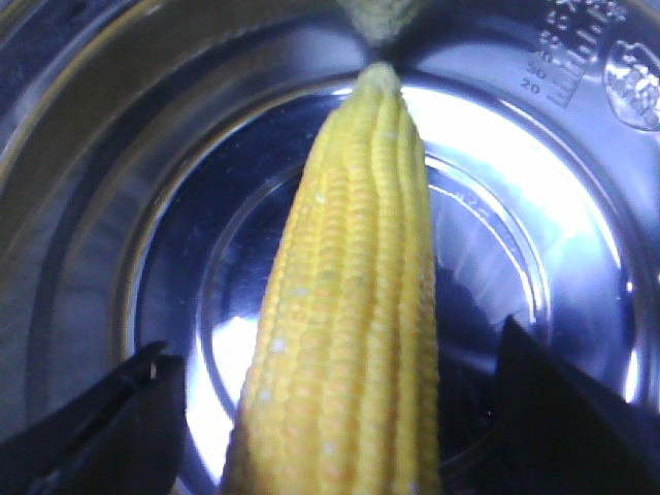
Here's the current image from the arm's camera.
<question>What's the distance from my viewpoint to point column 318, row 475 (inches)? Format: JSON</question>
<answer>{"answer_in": 3.6}</answer>
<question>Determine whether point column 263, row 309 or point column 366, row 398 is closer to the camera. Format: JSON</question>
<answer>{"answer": "point column 366, row 398"}</answer>
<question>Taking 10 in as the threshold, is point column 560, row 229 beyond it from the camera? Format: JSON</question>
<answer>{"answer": false}</answer>
